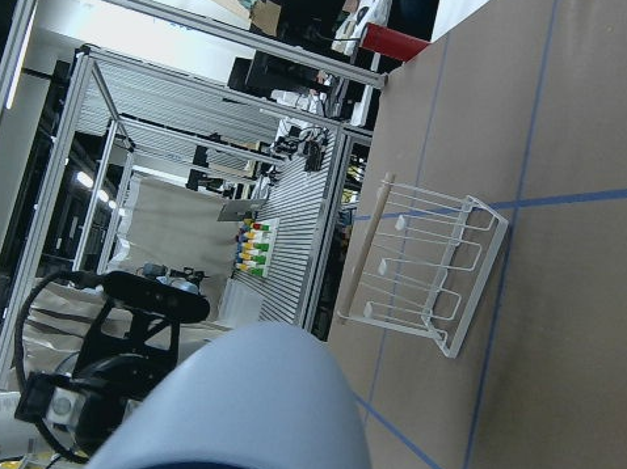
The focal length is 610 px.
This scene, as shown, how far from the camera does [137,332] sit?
48.8cm

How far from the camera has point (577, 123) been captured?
0.75m

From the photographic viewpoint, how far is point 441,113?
120.8 cm

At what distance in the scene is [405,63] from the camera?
1.50m

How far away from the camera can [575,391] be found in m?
0.66

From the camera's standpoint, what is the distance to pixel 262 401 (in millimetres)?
145

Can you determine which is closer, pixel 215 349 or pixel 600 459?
pixel 215 349

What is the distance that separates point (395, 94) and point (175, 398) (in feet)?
4.78

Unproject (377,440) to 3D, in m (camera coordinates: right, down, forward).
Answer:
(0.120, 0.389, 1.156)

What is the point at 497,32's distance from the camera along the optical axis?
1.03 metres

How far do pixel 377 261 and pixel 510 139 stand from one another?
54.4 cm

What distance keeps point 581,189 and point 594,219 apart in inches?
2.02

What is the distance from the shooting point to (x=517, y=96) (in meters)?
0.92

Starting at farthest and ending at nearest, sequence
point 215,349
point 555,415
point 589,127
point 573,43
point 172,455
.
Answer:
1. point 573,43
2. point 589,127
3. point 555,415
4. point 215,349
5. point 172,455

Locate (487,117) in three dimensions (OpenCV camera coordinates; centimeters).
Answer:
(29.1, -19.6, 100.1)

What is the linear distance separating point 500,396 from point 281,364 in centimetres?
69.3

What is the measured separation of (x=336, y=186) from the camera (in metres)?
2.29

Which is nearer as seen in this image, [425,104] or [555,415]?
[555,415]

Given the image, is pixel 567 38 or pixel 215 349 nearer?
pixel 215 349

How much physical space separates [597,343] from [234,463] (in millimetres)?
609

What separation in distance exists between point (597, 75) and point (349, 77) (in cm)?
94.6

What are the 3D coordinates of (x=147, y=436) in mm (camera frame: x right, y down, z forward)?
(-36, 44, 135)

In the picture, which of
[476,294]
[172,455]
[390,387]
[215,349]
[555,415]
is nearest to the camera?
[172,455]
